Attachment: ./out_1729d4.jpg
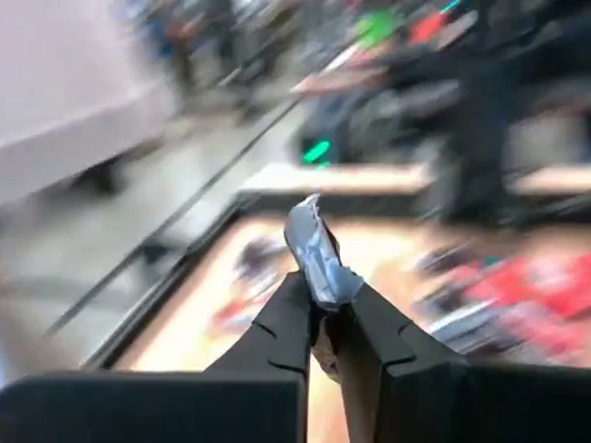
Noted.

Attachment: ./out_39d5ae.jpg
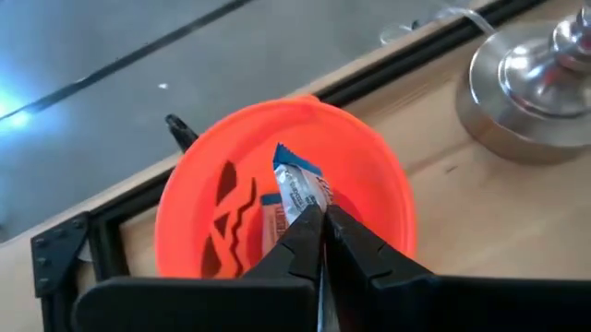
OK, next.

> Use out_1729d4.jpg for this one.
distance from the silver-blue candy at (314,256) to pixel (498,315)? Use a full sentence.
Taking depth into account, the silver-blue candy at (314,256) and pixel (498,315) are 368 mm apart.
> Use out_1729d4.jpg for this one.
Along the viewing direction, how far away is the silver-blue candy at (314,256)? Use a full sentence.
Looking through the camera, the silver-blue candy at (314,256) is about 89 mm away.
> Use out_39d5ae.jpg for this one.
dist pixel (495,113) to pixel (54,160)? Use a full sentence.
A straight line from pixel (495,113) to pixel (54,160) would be 1851 mm long.
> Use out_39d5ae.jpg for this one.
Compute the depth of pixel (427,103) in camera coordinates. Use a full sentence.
In camera coordinates, pixel (427,103) has a depth of 297 mm.
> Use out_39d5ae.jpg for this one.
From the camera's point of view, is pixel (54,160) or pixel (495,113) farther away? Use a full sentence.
Of pixel (495,113) and pixel (54,160), the camera is farther from pixel (54,160).
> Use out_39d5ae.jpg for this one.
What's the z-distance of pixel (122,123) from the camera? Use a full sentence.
Pixel (122,123) lies at roughly 1481 mm from the camera.
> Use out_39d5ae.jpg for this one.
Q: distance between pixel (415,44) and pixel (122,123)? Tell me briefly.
Straight-line distance, pixel (415,44) to pixel (122,123): 1541 mm.
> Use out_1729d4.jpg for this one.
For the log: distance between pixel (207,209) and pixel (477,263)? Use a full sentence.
The direct distance between pixel (207,209) and pixel (477,263) works out to 2438 mm.
